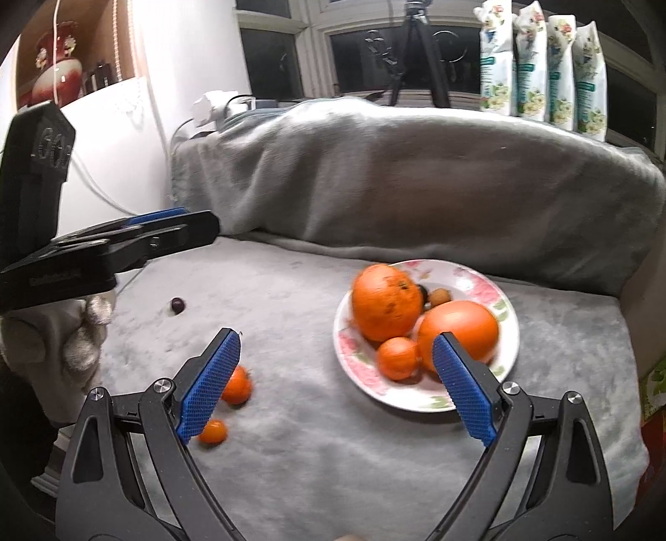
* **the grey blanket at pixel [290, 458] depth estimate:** 0.168 meters
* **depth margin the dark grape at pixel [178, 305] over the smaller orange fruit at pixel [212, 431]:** 0.150 meters
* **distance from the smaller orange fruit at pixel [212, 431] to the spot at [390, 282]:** 0.206 meters
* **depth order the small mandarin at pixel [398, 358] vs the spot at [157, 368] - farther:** the spot at [157, 368]
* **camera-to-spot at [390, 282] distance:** 0.219 meters
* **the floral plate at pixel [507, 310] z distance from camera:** 0.214 meters
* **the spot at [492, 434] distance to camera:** 0.054 meters
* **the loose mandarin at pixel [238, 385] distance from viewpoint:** 0.205 meters
